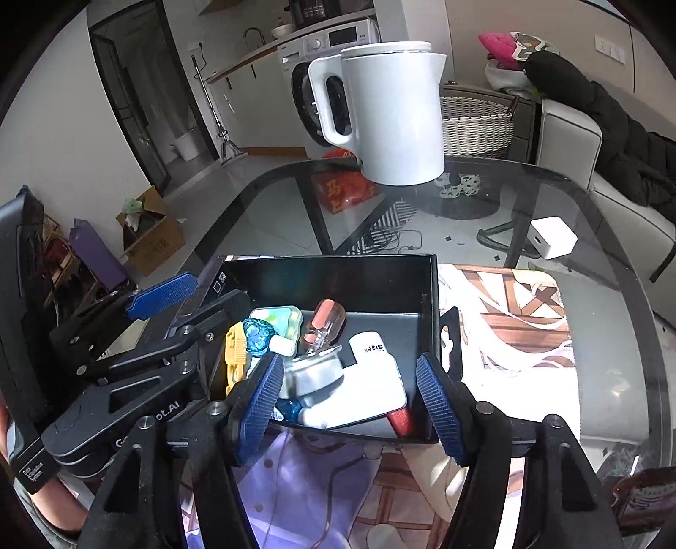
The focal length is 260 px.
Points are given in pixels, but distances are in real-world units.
How distant is the spot at [532, 208] from the spot at [238, 286]? 39.0 cm
Find the difference in distance from the camera, the spot at [238, 286] versus the spot at [426, 361]. 12.1 cm
Straight-line distance, the spot at [223, 123] to the spot at [426, 361]? 260.4 cm
Along the viewing direction, how far away is the spot at [469, 316]? 21.2 cm
Is the spot at [477, 322] nearer to the camera than the spot at [248, 115], or the other way round? the spot at [477, 322]
Kindly provide the distance between the spot at [477, 322] and the spot at [248, 115]. 221.4 cm
Please report the distance between the lens and the spot at [532, 208]. 29.1 cm
Find the distance between the spot at [223, 123] and the camera. 179.2 cm
